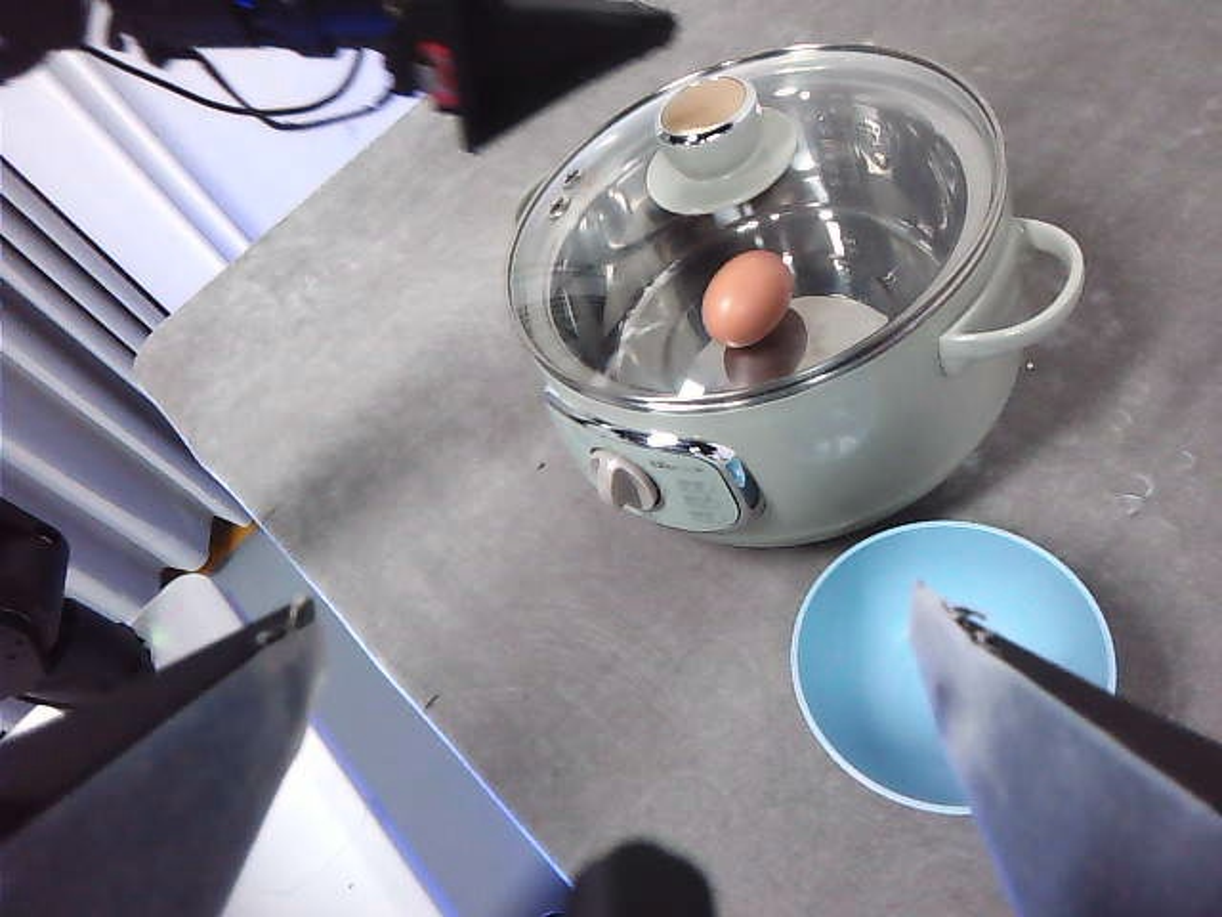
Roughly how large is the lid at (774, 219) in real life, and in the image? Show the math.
True size ~ 23.1 cm
Edge pixels: (520, 322), (997, 131)
Size in the image = sqrt((997 - 520)**2 + (322 - 131)**2) = 514 px
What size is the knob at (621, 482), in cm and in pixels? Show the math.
True size ~ 3.8 cm
Edge pixels: (590, 467), (658, 501)
Size in the image = sqrt((658 - 590)**2 + (501 - 467)**2) = 76 px
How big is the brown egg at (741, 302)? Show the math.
True size ~ 5.3 cm
Edge pixels: (711, 334), (782, 262)
Size in the image = sqrt((782 - 711)**2 + (334 - 262)**2) = 101 px
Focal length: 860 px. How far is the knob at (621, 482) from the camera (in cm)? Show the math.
Depth = focal length * true size / size in the image = 860 * 3.8 / 76 = 43.0 cm
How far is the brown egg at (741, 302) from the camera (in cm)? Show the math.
Depth = focal length * true size / size in the image = 860 * 5.3 / 101 = 45.1 cm
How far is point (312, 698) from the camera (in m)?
0.12
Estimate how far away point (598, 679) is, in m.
0.45
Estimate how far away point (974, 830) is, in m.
0.35
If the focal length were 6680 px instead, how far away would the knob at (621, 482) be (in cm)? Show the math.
Depth = focal length * true size / size in the image = 6680 * 3.8 / 76 = 334.0 cm
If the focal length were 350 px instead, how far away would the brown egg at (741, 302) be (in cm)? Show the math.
Depth = focal length * true size / size in the image = 350 * 5.3 / 101 = 18.4 cm
